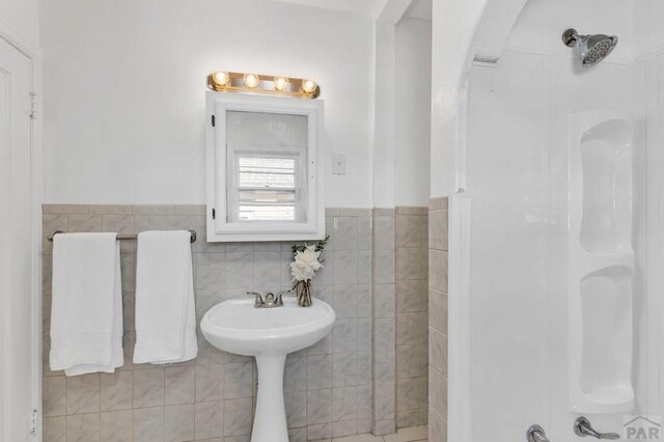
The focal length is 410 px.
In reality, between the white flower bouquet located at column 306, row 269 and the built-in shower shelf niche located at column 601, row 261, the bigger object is the built-in shower shelf niche.
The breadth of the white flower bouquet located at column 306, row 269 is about 16 cm.
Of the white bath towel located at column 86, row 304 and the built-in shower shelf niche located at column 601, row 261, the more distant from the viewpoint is the white bath towel.
